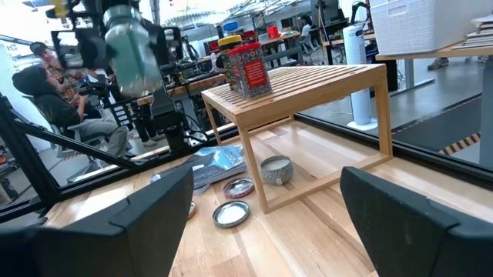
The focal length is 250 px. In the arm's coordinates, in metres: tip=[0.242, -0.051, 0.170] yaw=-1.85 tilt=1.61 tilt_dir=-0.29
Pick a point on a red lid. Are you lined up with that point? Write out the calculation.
Red lid: pixel (254, 45)
Going straight down, the gripper lands: below the picture
Gap right in the picture ≈ 0.020 m
Gap up in the picture ≈ 0.300 m
Picture right, in the arm's axes = (cos(yaw), sin(yaw)) = (cos(-1.85), sin(-1.85)) = (-0.276, -0.961)
Picture up, in the arm's axes = (-sin(yaw), cos(yaw)) = (0.961, -0.276)
Move = gap right * picture right + gap up * picture up = 0.020 * (-0.276, -0.961) + 0.300 * (0.961, -0.276) = (0.283, -0.102) m
Target = tip + move = (0.242, -0.051) + (0.283, -0.102) = (0.525, -0.153) m
Distance to move = sqrt(0.283^2 + (-0.102)^2) = 0.301 m
Lined up (within 0.02 m)? 0.301 >= 0.02, so no
